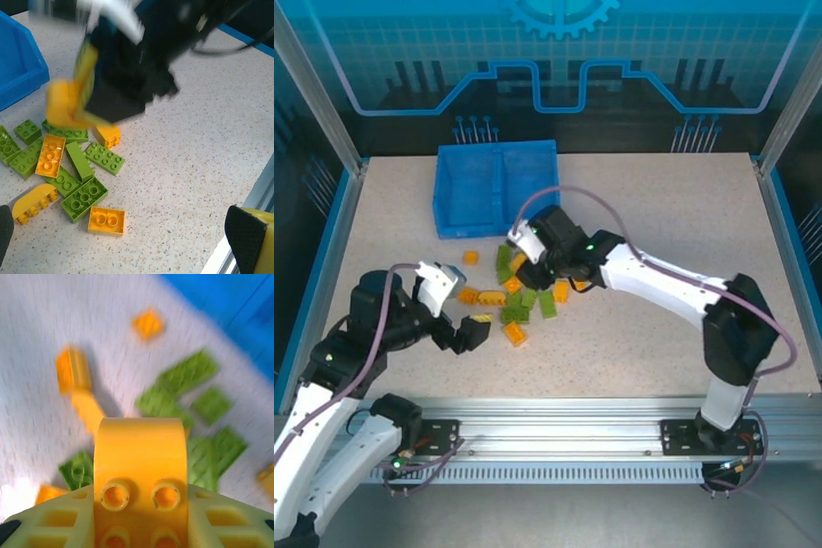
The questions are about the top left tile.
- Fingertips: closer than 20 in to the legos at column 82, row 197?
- Yes
